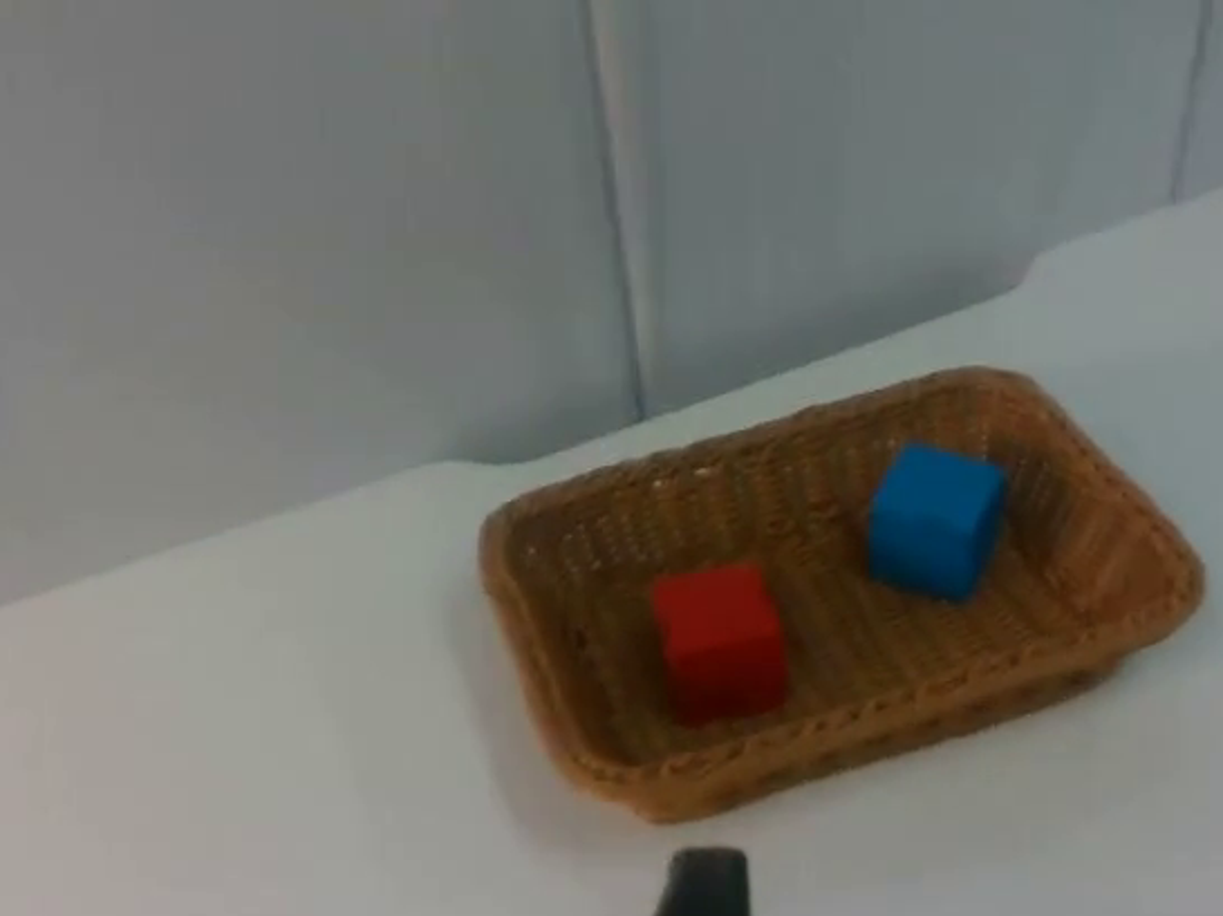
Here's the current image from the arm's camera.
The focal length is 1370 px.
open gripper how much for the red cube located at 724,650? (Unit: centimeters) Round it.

About 5 centimeters across.

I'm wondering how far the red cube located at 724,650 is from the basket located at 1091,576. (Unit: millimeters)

roughly 188 millimeters

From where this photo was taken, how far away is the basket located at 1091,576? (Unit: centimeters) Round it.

About 65 centimeters.

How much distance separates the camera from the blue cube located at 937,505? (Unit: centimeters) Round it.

63 centimeters from the camera.

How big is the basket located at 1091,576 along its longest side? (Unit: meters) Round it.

Looks like 0.29 meters.

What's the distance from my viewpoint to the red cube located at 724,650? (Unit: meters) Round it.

0.58 meters from the camera.

